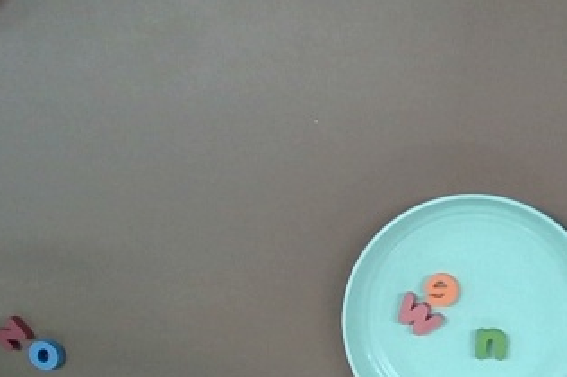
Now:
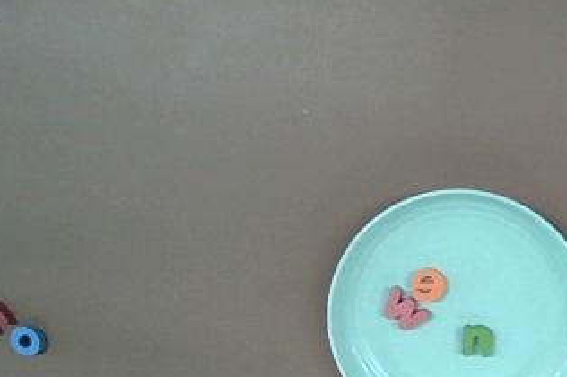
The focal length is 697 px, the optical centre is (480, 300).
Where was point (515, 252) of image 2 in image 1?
[527, 255]
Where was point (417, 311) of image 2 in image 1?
[430, 316]
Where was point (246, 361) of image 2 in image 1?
[262, 370]
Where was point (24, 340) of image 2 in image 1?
[42, 354]
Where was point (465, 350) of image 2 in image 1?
[479, 354]
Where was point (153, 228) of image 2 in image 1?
[167, 241]
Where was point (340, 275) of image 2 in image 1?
[353, 282]
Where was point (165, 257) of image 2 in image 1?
[180, 269]
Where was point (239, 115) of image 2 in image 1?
[250, 127]
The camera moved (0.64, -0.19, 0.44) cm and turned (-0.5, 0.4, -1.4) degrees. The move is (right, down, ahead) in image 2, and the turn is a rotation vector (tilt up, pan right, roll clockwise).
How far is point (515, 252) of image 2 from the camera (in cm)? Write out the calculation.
Same point in image 1: (527, 255)
Lens distortion: small
Without the rotation = (527, 255) rotated by (0.5, -0.4, 1.4) degrees = (523, 250)
Parallax in x = 523 - 515 = 8 px, too small to triangulate
Depth by eye ≈ 51.9 cm
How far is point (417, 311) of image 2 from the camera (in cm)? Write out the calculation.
Same point in image 1: (430, 316)
Lens distortion: small
Without the rotation = (430, 316) rotated by (0.5, -0.4, 1.4) degrees = (425, 309)
Parallax in x = 425 - 417 = 8 px, too small to triangulate
Depth by eye ≈ 53.5 cm
